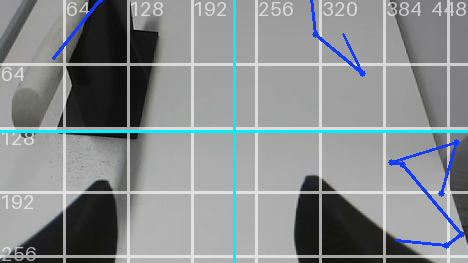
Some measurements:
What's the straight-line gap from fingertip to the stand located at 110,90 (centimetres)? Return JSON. {"estimate_cm": 31.0}
